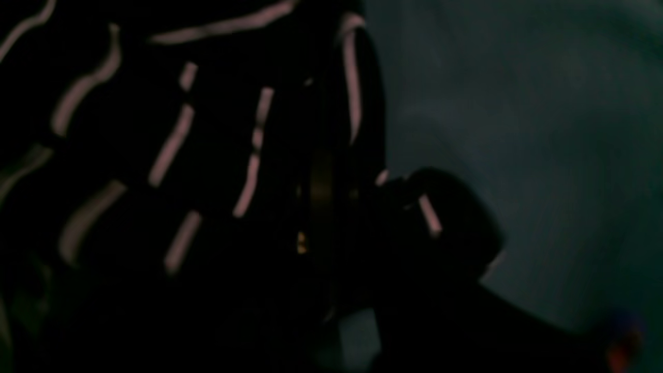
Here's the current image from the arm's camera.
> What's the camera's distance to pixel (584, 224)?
14.4 centimetres
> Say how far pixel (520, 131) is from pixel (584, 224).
6.5 centimetres
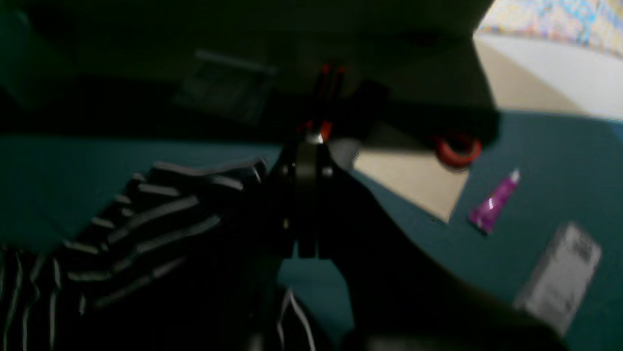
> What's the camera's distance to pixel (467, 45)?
38.7 centimetres
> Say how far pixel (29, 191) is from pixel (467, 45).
56.5 centimetres
